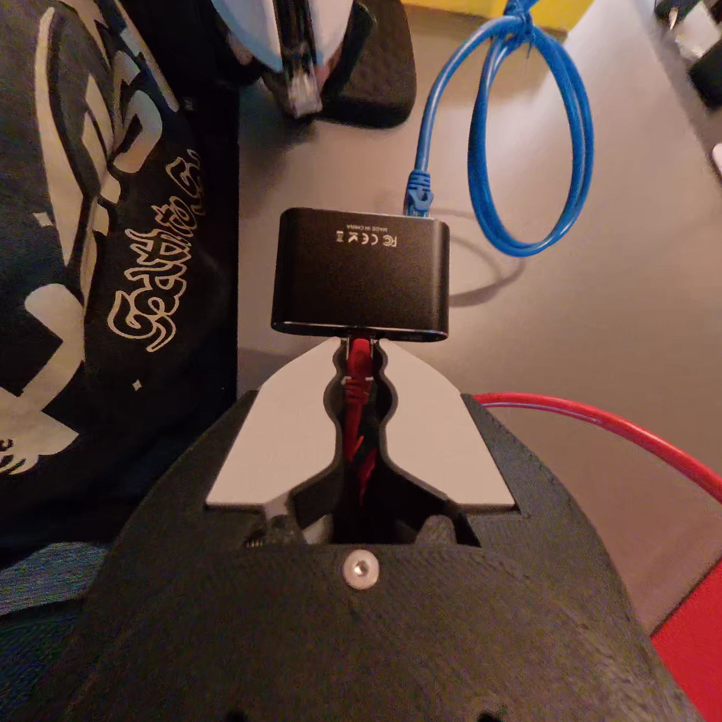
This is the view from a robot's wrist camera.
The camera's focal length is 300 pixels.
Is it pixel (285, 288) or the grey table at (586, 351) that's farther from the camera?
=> grey table at (586, 351)
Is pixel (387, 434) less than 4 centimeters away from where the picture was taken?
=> Nope
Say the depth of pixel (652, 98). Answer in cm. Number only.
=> 40.1
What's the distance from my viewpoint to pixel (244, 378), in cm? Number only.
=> 18.8
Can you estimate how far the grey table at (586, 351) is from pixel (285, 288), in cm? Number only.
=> 25.8
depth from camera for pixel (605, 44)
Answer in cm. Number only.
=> 41.3
